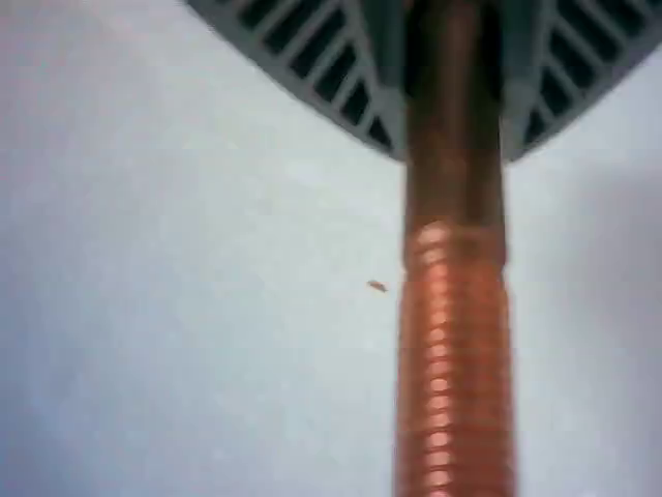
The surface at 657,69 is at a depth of 14.3 centimeters.
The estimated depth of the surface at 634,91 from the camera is 14.6 centimeters.
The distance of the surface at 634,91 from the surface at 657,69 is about 0.8 centimeters.
